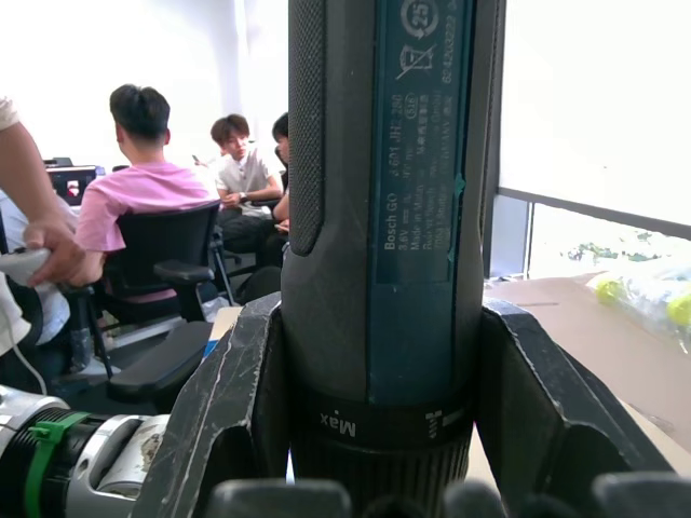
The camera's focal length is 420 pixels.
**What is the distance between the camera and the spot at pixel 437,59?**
6.0cm

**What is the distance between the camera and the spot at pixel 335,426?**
7.4cm

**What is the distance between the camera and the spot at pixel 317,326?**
7.1cm

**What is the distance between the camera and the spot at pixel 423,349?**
6.9cm

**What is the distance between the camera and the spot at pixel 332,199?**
6.5cm

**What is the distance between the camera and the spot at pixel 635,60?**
86.1cm

